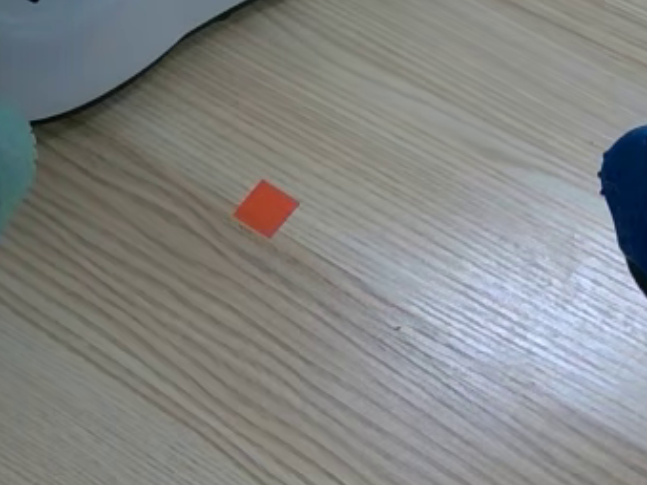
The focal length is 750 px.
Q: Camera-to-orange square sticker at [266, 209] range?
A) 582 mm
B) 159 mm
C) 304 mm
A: C) 304 mm
